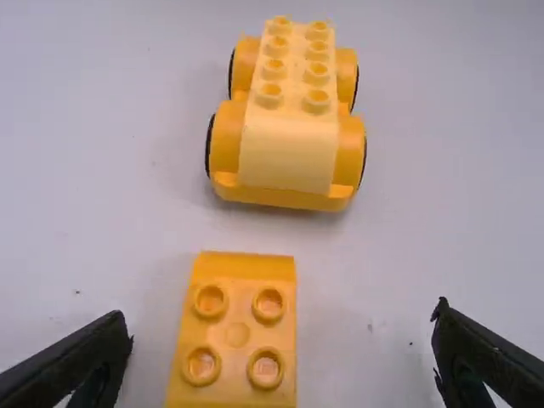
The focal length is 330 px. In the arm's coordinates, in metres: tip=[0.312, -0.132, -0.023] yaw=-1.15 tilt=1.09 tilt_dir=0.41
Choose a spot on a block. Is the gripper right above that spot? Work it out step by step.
Block: at (238, 333)
Going straight down, the gripper lands at: (280, 327)
Gap right in the image ≈ -0.011 m
Gap up in the image ≈ -0.003 m
Image right, in the arm's axes = (cos(yaw), sin(yaw)) = (cos(-1.15), sin(-1.15)) = (0.408, -0.913)
Image up, in the arm's axes = (-sin(yaw), cos(yaw)) = (0.913, 0.408)
Move = gap right × image right + gap up × image up = -0.011 × (0.408, -0.913) + (-0.003) × (0.913, 0.408) = (-0.007, 0.009) m
Goal = tip + move = (0.312, -0.132) + (-0.007, 0.009) = (0.305, -0.123) m
Length of the move = √((-0.007)² + 0.009²) = 0.011 m
Lined up (within 0.02 m)? 0.011 < 0.02, so yes
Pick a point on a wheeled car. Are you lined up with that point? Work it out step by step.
Wheeled car: at (289, 153)
Going straight down, the gripper lands at: (280, 327)
Gap right in the image ≈ 0.003 m
Gap up in the image ≈ 0.053 m
Image right, in the arm's axes = (cos(yaw), sin(yaw)) = (cos(-1.15), sin(-1.15)) = (0.408, -0.913)
Image up, in the arm's axes = (-sin(yaw), cos(yaw)) = (0.913, 0.408)
Move = gap right × image right + gap up × image up = 0.003 × (0.408, -0.913) + 0.053 × (0.913, 0.408) = (0.050, 0.019) m
Goal = tip + move = (0.312, -0.132) + (0.050, 0.019) = (0.362, -0.113) m
Length of the move = √(0.050² + 0.019²) = 0.053 m
Lined up (within 0.02 m)? 0.053 ≥ 0.02, so no
